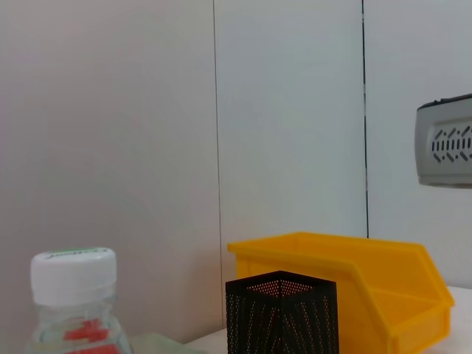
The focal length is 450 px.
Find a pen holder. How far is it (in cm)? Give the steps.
Pixel: (281, 313)
Edge pixels: (226, 312), (337, 312)
Span in the image = 337 - 226 = 111 px
True span ≈ 9.5 cm
Depth = focal length * true span / span in the image = 450 * 9.5 / 111 = 38.5 cm
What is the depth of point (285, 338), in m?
0.353
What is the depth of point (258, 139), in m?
0.675
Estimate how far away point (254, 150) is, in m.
0.668
